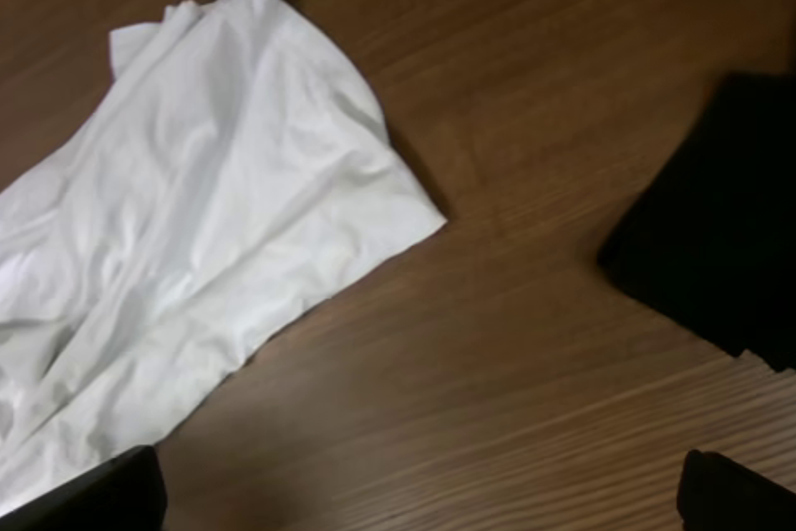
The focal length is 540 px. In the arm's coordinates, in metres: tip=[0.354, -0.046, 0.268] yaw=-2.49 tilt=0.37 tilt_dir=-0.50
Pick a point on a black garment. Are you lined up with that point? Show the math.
Black garment: at (790, 239)
Spot straight below the gripper: (499, 293)
Offset right in the picture ≈ 0.177 m
Offset up in the picture ≈ 0.039 m
Picture right, in the arm's axes = (cos(yaw), sin(yaw)) = (cos(-2.49), sin(-2.49)) = (-0.795, -0.606)
Picture up, in the arm's axes = (-sin(yaw), cos(yaw)) = (0.606, -0.795)
Move = offset right × picture right + offset up × picture up = 0.177 × (-0.795, -0.606) + 0.039 × (0.606, -0.795) = (-0.117, -0.138) m
New position = tip + move = (0.354, -0.046) + (-0.117, -0.138) = (0.237, -0.184) m
Length of the move = √((-0.117)² + (-0.138)²) = 0.181 m
Lined up (within 0.02 m)? 0.181 ≥ 0.02, so no
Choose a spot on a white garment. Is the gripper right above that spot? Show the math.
White garment: at (226, 198)
Spot straight below the gripper: (499, 293)
Offset right in the picture ≈ -0.203 m
Offset up in the picture ≈ 0.065 m
Picture right, in the arm's axes = (cos(yaw), sin(yaw)) = (cos(-2.49), sin(-2.49)) = (-0.795, -0.606)
Picture up, in the arm's axes = (-sin(yaw), cos(yaw)) = (0.606, -0.795)
Move = offset right × picture right + offset up × picture up = -0.203 × (-0.795, -0.606) + 0.065 × (0.606, -0.795) = (0.201, 0.071) m
New position = tip + move = (0.354, -0.046) + (0.201, 0.071) = (0.555, 0.025) m
Length of the move = √(0.201² + 0.071²) = 0.213 m
Lined up (within 0.02 m)? 0.213 ≥ 0.02, so no
